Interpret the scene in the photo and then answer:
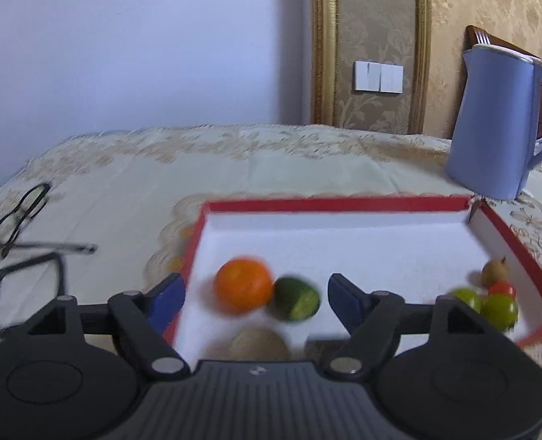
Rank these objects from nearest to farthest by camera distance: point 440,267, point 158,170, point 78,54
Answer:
point 440,267
point 158,170
point 78,54

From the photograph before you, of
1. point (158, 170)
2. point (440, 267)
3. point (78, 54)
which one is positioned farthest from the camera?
point (78, 54)

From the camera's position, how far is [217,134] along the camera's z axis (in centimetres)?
54.1

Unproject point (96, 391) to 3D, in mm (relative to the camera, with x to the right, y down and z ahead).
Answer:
(-35, 36, 47)

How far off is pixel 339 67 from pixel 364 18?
0.566 feet

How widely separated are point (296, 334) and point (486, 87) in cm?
41.6

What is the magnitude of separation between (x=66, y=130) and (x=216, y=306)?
92.4 centimetres

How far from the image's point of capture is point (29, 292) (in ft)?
0.680

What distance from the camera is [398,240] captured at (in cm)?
28.7

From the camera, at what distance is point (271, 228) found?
29.8 cm

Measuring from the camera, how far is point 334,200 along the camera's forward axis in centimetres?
29.3

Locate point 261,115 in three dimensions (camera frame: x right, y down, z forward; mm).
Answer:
(-29, -322, 896)

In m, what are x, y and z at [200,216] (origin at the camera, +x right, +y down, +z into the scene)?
(-0.064, -0.003, 0.270)

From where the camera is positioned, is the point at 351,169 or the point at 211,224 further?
the point at 351,169

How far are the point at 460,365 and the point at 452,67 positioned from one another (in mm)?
1152

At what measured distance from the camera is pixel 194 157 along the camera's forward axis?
0.454 meters

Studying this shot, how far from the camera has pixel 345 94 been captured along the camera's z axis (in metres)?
0.812

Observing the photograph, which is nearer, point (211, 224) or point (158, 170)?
point (211, 224)

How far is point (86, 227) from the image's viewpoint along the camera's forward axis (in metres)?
0.296

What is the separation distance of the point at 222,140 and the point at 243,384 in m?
0.496

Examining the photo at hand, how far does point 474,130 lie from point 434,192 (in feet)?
0.394

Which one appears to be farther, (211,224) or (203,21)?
(203,21)

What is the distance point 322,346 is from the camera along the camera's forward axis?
15.6cm
